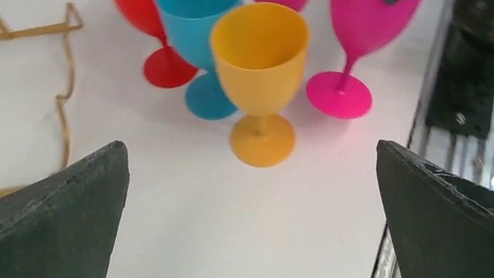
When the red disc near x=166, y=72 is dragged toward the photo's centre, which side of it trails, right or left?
left
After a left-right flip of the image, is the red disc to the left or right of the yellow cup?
right
